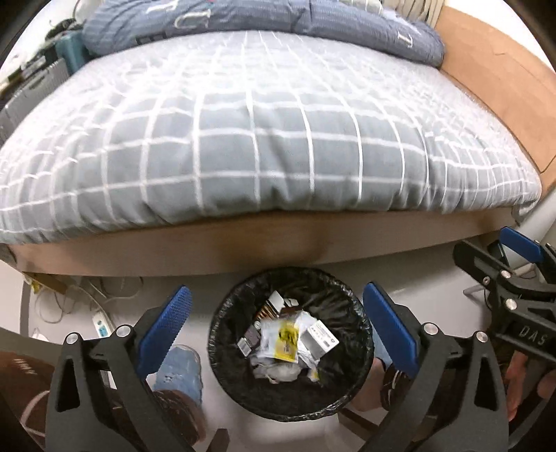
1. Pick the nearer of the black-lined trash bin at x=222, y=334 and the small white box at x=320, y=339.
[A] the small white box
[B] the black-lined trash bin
B
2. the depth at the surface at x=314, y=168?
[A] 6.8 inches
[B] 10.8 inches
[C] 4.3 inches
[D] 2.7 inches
A
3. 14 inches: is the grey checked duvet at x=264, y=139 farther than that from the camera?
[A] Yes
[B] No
B
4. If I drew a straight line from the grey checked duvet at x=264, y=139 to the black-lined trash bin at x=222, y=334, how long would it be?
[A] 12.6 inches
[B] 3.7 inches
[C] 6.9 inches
A
